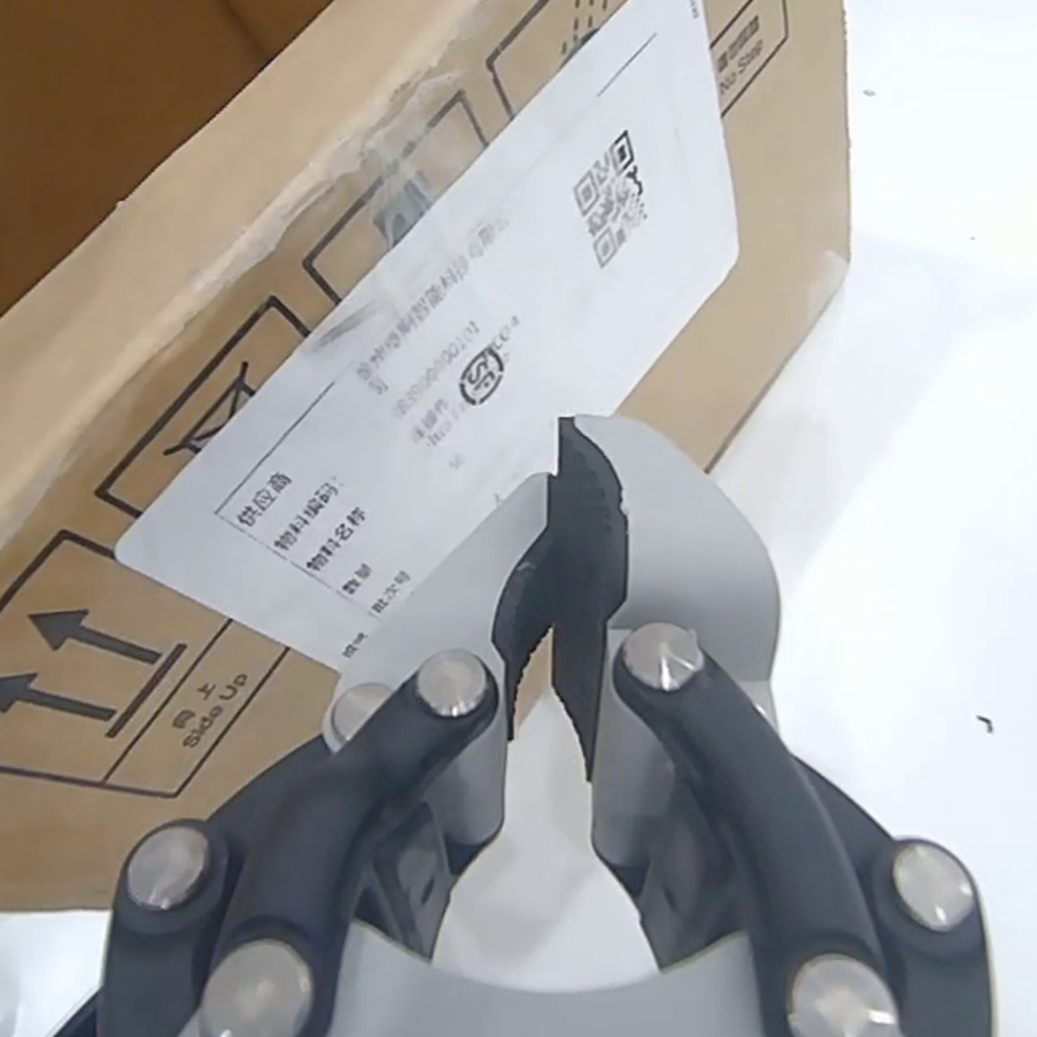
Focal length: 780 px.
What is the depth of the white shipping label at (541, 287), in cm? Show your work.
Actual size ≈ 12.9 cm
Edge pixels: (231, 617), (717, 102)
Size in pixels = √((717 - 231)² + (617 - 102)²) = 708 px
Depth = focal length · actual size / size in pixels = 780 · 12.9 / 708 = 14.2 cm
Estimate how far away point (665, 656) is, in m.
0.083
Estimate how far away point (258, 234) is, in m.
0.094
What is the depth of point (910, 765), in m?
0.188
